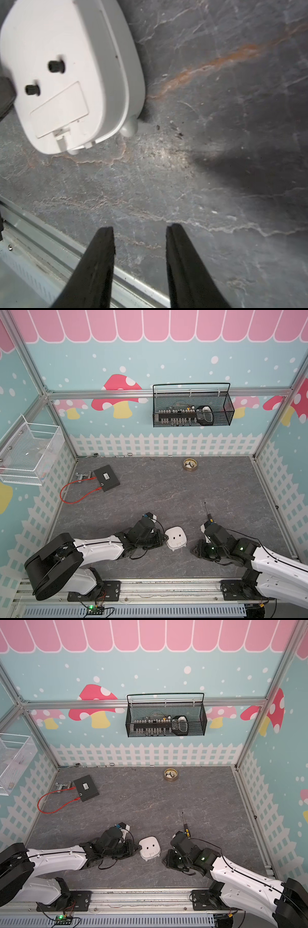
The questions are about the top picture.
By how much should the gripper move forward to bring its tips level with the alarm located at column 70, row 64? Estimated 5.4cm.
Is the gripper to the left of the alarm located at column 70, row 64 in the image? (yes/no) no
